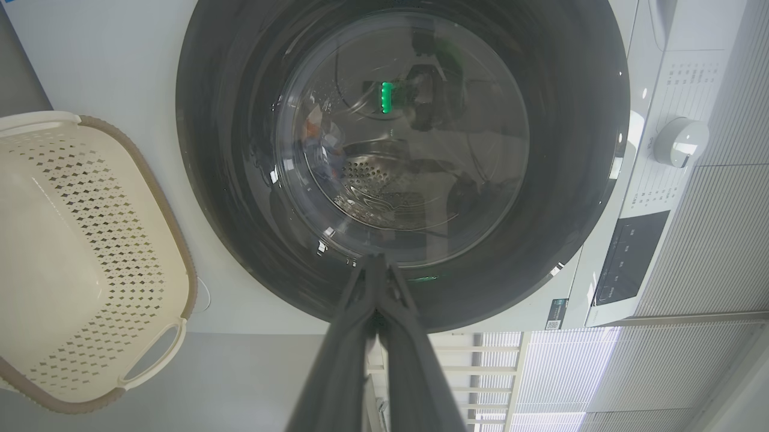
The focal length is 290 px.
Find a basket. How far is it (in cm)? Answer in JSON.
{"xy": [97, 285], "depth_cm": 40.4}
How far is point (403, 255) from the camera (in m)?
0.39
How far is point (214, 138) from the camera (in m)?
0.31
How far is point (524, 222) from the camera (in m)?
0.34
